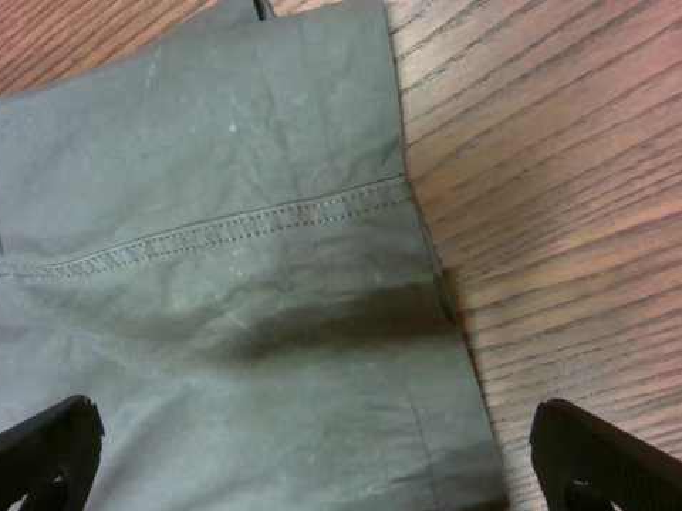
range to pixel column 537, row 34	6.4 inches
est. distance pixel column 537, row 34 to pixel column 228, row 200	5.2 inches
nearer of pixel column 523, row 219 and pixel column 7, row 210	Pixel column 523, row 219
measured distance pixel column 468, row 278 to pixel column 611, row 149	2.7 inches
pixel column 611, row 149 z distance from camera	6.6 inches
